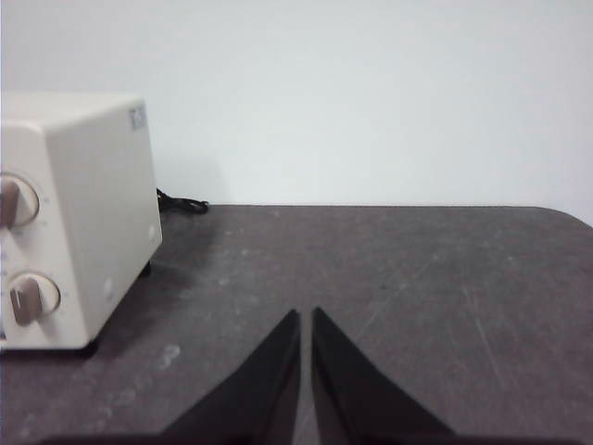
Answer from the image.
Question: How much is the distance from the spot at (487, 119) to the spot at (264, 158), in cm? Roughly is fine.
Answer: 38

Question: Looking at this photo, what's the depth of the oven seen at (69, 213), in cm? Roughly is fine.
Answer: 30

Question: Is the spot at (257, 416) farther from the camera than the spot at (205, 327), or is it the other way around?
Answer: spot at (205, 327)

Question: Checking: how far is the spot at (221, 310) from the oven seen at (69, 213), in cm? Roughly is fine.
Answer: 19

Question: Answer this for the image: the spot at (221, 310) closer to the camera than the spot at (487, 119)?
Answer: Yes.

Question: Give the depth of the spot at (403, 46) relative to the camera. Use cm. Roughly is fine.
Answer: 65

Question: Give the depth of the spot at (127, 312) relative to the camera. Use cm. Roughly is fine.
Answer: 43

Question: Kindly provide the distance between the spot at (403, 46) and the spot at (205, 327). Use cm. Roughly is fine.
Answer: 51

